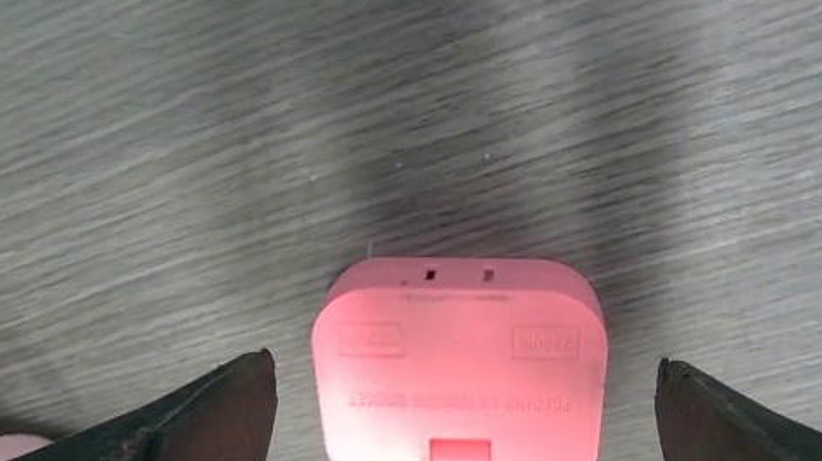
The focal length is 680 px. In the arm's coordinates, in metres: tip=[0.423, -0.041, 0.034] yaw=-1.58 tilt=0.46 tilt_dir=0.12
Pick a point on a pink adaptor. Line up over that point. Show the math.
Pink adaptor: pixel (463, 365)
Spot straight below the gripper: (463, 372)
Error right in the image ~ 0.000 m
Error up in the image ~ 0.001 m
Image right, in the arm's axes = (cos(yaw), sin(yaw)) = (cos(-1.58), sin(-1.58)) = (-0.009, -1.000)
Image up, in the arm's axes = (-sin(yaw), cos(yaw)) = (1.000, -0.009)
Move = error right * image right + error up * image up = 0.000 * (-0.009, -1.000) + 0.001 * (1.000, -0.009) = (0.001, 0.000) m
Target = tip + move = (0.423, -0.041) + (0.001, 0.000) = (0.424, -0.041) m
Distance to move = sqrt(0.001**2 + 0.000**2) = 0.001 m
Already lined up (within 0.02 m)? 0.001 < 0.02, so yes
